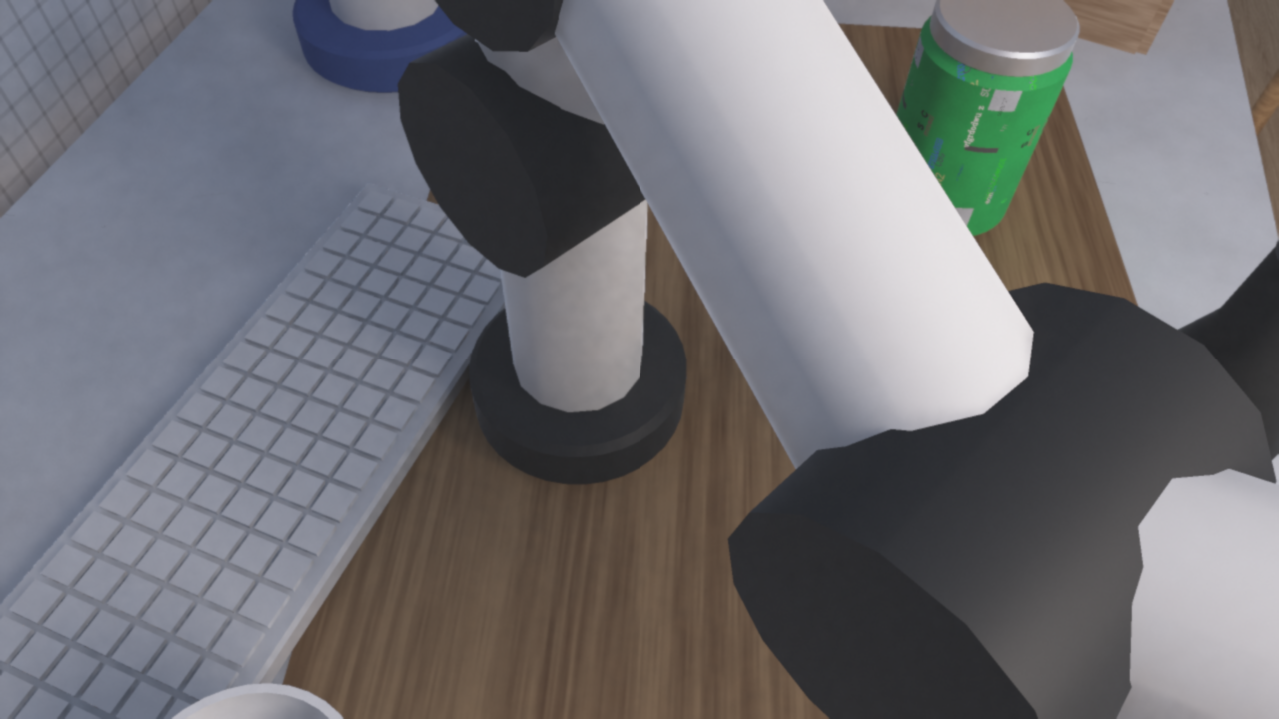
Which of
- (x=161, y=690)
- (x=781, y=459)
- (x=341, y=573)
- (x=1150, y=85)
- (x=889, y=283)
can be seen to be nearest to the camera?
(x=889, y=283)

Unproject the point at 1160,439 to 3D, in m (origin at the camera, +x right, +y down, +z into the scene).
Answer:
(0.111, 0.017, 0.199)

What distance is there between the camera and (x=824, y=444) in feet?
0.716

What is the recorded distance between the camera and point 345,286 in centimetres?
54.6

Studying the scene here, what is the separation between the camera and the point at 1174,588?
7.25 inches

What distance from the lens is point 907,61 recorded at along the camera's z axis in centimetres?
71.5

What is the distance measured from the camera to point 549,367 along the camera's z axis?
44.5 centimetres

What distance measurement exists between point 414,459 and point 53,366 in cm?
21.9

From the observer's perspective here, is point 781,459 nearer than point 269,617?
No

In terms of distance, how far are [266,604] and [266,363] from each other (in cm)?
14.0

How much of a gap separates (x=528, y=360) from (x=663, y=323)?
0.089m

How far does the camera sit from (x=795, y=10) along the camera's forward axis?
0.750 feet

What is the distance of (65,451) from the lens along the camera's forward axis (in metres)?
0.491

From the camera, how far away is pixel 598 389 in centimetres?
45.8

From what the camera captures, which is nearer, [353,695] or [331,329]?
[353,695]

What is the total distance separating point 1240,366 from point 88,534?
1.605 feet

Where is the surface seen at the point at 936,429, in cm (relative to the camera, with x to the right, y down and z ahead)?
(6.4, 1.5, 20.2)
